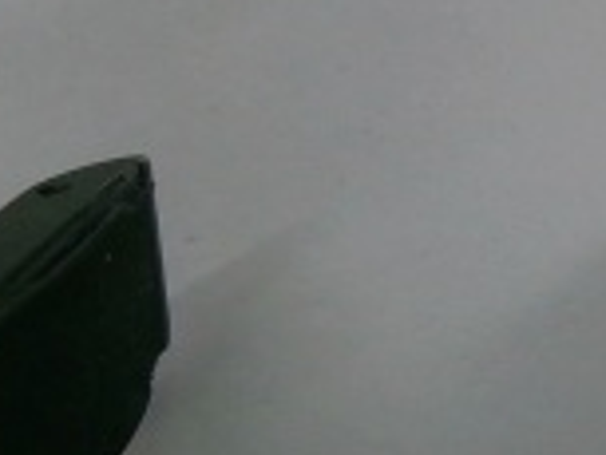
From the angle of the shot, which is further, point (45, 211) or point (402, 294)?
point (402, 294)

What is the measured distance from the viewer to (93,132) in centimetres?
12.7

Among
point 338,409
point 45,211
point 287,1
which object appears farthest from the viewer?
point 287,1

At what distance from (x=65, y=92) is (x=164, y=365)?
43 mm

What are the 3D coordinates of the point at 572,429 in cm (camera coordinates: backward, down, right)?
(-10.5, 2.5, 3.3)

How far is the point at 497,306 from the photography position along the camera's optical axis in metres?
0.11

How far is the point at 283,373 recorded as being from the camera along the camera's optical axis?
0.11m

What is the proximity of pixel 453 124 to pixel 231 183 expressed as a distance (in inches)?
1.27

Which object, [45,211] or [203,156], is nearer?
[45,211]

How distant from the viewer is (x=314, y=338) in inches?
4.44

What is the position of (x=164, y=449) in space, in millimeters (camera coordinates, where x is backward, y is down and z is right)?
(-110, 26, -16)

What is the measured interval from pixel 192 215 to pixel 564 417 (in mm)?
55

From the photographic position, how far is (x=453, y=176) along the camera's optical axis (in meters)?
0.12

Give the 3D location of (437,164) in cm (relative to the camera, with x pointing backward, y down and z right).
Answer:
(-12.0, -0.9, 1.9)

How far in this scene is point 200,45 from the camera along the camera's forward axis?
131mm

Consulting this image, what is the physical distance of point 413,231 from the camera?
116 millimetres

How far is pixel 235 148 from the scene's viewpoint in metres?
0.12

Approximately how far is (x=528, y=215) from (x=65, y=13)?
0.08m

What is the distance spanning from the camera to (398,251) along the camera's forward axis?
0.380ft

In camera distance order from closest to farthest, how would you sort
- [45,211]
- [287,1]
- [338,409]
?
[45,211] → [338,409] → [287,1]

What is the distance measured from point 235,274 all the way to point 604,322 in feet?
0.16

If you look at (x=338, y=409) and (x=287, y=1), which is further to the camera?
(x=287, y=1)

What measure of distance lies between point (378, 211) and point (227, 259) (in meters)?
0.02
